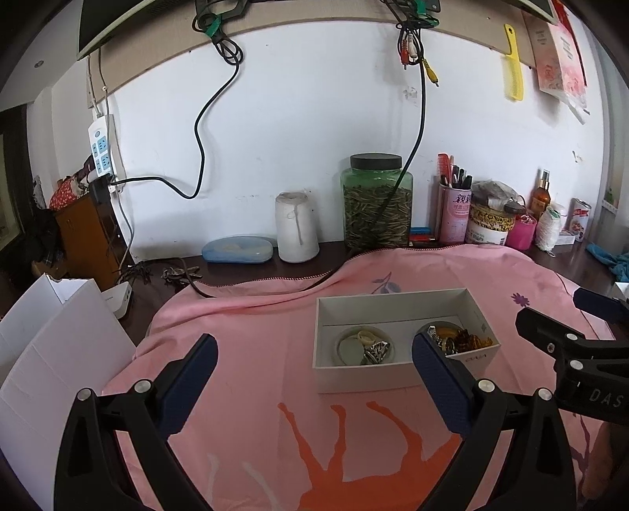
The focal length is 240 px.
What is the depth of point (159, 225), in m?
0.459
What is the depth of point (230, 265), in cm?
44.7
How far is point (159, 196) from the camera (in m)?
0.422
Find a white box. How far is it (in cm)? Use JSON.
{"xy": [400, 315], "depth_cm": 27.3}
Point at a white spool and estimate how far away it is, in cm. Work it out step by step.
Pixel: (298, 243)
Endpoints: (292, 192), (300, 262)
Apparent size = √((300 - 292)² + (262 - 192)²) = 70 px
Actual size ≈ 12.0 cm
Depth = focal length · actual size / apparent size = 240 · 12.0 / 70 = 41.1 cm
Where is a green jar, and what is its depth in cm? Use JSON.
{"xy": [368, 183], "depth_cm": 34.8}
